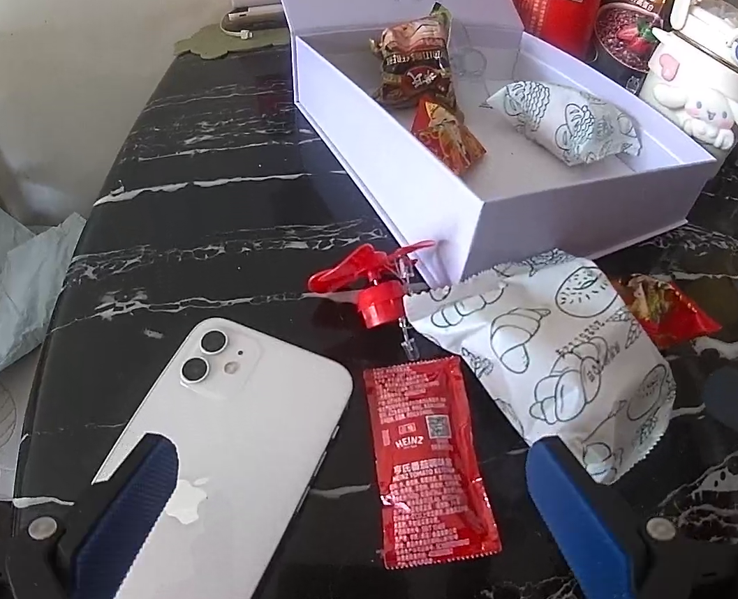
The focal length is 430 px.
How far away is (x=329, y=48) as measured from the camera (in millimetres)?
282

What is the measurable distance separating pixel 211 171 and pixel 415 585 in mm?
247

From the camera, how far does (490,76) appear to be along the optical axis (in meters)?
0.357

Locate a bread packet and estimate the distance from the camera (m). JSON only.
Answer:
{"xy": [563, 351], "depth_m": 0.120}

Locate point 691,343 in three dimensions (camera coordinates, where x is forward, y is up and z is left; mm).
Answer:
(185, -23, -177)

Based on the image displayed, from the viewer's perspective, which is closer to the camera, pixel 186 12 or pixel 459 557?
pixel 459 557

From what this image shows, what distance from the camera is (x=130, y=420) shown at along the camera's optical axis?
14.6 cm

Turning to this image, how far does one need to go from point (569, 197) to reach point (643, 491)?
12.7 cm

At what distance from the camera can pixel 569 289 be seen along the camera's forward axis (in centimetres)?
14.3

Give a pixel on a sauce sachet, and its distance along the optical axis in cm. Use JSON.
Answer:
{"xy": [429, 462], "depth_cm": 13.7}

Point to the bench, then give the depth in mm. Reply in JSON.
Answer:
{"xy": [227, 211], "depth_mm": 224}

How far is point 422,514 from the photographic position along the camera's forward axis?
12.6cm

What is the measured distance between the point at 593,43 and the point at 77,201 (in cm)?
85.2

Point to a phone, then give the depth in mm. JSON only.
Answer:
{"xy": [221, 462], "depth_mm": 132}

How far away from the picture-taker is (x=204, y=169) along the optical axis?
25.0 centimetres

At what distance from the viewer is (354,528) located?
0.421 feet

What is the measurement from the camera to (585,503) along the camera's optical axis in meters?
0.076

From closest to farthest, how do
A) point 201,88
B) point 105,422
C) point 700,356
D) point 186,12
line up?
point 105,422, point 700,356, point 201,88, point 186,12

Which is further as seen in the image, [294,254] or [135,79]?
[135,79]

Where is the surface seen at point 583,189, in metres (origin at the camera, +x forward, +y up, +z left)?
(0.162, 0.047, -0.091)

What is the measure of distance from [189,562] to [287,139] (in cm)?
25.4
